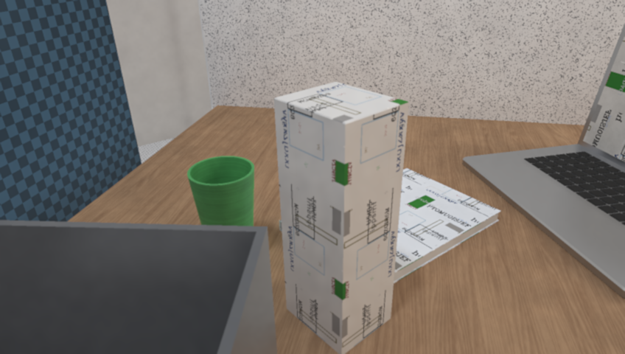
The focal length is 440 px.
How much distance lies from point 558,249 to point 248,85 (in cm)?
69.2

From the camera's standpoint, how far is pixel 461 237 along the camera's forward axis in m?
0.53

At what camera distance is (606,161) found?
69.1 cm

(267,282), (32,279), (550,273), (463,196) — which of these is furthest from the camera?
(463,196)

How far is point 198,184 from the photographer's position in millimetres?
439

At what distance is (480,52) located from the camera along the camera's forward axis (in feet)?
2.77

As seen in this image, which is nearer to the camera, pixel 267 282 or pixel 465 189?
pixel 267 282

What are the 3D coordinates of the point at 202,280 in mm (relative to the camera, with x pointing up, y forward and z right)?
(-65, 278, -69)

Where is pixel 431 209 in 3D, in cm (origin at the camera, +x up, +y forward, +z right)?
(-4.2, 56.8, 15.3)

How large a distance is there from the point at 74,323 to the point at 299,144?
0.655 feet

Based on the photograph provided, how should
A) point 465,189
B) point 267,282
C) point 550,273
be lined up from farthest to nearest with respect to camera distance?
point 465,189, point 550,273, point 267,282

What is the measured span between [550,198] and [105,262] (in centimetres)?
55.2

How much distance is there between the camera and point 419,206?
575 mm

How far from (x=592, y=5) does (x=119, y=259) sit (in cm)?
85.9

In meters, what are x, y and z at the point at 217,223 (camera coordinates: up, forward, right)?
(-0.049, 0.461, -0.099)

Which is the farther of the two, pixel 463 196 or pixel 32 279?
pixel 463 196

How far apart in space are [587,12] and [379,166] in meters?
0.69

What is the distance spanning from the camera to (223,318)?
292mm

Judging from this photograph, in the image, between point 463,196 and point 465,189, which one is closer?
point 463,196

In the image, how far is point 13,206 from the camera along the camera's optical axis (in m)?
0.79

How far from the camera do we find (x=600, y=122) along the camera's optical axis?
0.71 m

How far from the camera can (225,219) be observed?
45.8cm

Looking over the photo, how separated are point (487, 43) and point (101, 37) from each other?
81.1 centimetres
